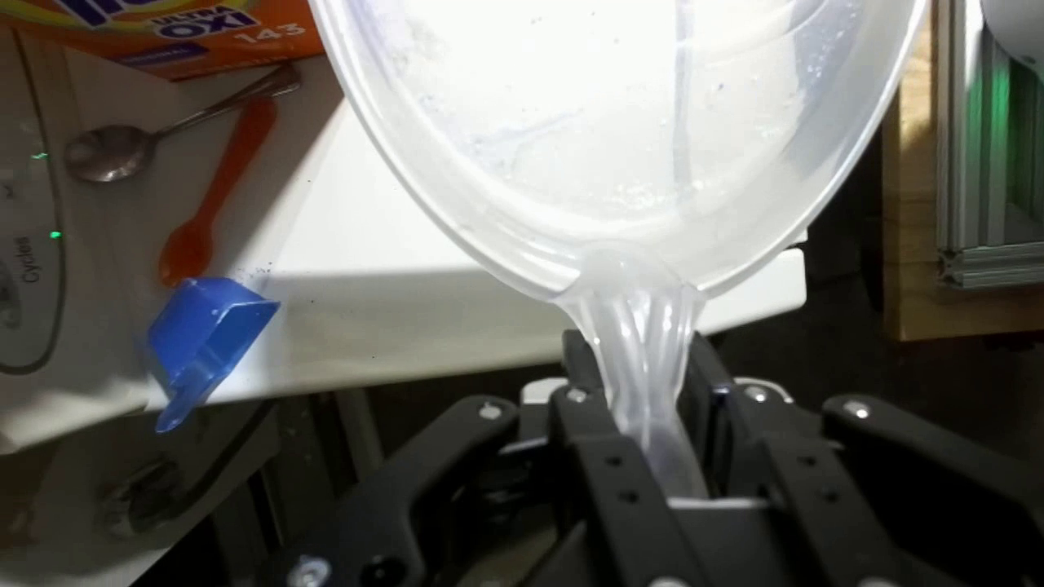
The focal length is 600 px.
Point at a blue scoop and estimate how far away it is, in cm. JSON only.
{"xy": [212, 320], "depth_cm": 41.1}
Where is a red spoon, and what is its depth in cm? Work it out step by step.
Position in the image: (186, 253)
Edges: (171, 287), (258, 98)
Span in pixels = sqrt((258 - 171)^2 + (287 - 98)^2) = 208 px
True span: about 15.8 cm
Depth = focal length * true span / span in pixels = 600 * 15.8 / 208 = 45.6 cm
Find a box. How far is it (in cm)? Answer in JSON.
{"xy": [179, 39], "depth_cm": 36.0}
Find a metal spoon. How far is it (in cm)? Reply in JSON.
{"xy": [110, 152], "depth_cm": 44.0}
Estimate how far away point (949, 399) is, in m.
1.379
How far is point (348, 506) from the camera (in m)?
0.094
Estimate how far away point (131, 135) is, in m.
0.445
